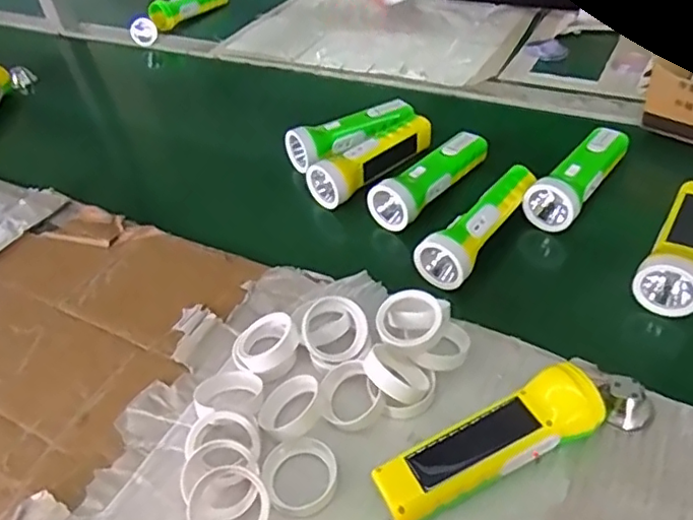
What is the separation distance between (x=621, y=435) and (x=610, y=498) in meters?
0.048

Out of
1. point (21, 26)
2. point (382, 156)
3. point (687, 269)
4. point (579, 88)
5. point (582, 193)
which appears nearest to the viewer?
point (687, 269)

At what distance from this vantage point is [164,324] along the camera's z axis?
0.548 metres

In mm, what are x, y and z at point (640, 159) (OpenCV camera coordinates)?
(318, -108, 653)

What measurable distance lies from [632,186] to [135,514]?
22.24 inches

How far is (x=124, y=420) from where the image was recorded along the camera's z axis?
47.8 centimetres

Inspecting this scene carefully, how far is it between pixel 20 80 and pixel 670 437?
881mm

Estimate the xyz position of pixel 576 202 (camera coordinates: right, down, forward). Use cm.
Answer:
(21.4, -5.3, 56.2)

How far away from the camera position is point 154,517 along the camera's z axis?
0.418m

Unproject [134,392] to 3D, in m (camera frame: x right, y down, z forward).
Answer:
(-0.175, 0.110, 0.500)

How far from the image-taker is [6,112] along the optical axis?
2.798 ft

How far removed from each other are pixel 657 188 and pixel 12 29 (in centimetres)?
88.3

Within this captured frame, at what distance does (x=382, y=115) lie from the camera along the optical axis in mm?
688

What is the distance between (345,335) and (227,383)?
0.339 feet

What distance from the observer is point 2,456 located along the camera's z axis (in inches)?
18.17

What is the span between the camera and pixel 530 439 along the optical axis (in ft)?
1.311

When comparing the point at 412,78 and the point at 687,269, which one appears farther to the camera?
the point at 412,78

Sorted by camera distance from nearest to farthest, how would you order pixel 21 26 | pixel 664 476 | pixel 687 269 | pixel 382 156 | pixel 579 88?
pixel 664 476
pixel 687 269
pixel 382 156
pixel 579 88
pixel 21 26

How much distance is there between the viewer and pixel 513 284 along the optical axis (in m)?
0.595

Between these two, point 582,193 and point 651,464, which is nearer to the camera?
point 651,464

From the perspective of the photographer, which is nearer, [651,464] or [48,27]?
[651,464]

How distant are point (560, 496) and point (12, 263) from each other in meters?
0.550

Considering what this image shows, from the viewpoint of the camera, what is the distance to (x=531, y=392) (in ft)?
1.363
